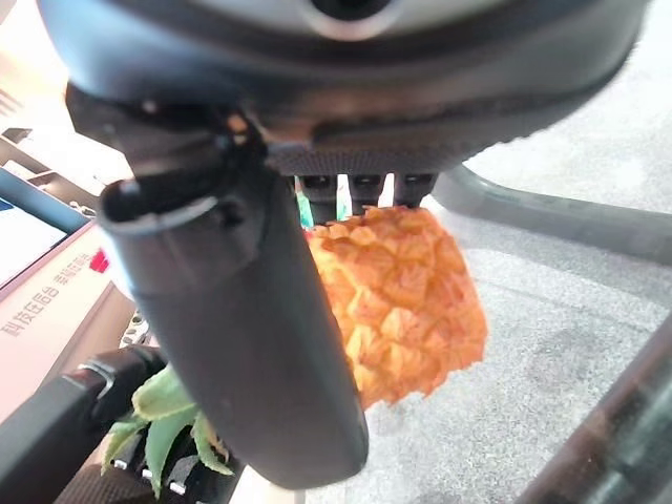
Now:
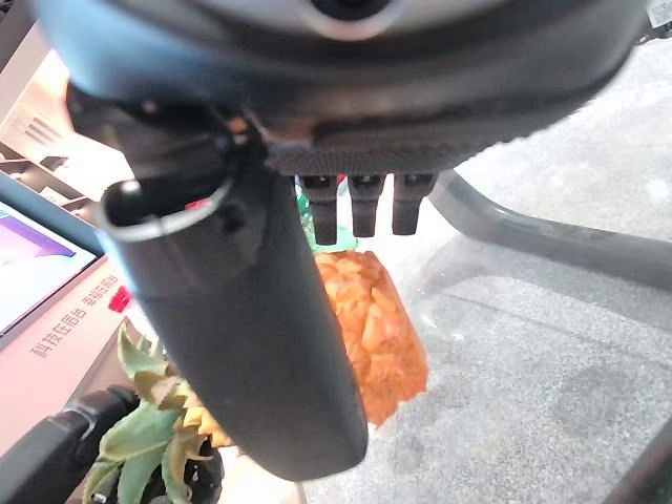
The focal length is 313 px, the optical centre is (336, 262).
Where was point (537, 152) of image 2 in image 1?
hidden
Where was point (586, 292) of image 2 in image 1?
[561, 261]
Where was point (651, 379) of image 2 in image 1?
[620, 339]
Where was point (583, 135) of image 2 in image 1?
hidden
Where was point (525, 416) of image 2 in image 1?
[502, 377]
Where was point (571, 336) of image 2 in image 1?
[546, 302]
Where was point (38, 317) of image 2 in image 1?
[7, 296]
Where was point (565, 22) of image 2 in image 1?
on the gripper
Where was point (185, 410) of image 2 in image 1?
hidden
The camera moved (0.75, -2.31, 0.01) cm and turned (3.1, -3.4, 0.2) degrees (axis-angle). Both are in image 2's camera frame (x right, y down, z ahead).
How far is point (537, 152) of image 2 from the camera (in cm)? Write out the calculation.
Match in image 1: hidden, so can't triangulate
Estimated depth ≈ 76.5 cm
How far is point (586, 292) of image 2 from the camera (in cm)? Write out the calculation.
Match in image 1: (561, 261)
Lens distortion: small
With the camera's turn undone = (561, 261) rotated by (-3.1, 3.4, -0.2) degrees = (591, 277)
Parallax in y = 277 - 292 = -15 px
Pixels from centre = 277 - 262 = 15 px
Depth = (focal length · move down - pixels from centre · move ahead) / parallax = (313 · (-2.31) - 15 · 0.01) / (-15) = (-723.03 - 0.15) / (-15) = -723.18 / (-15) = 48.2 cm
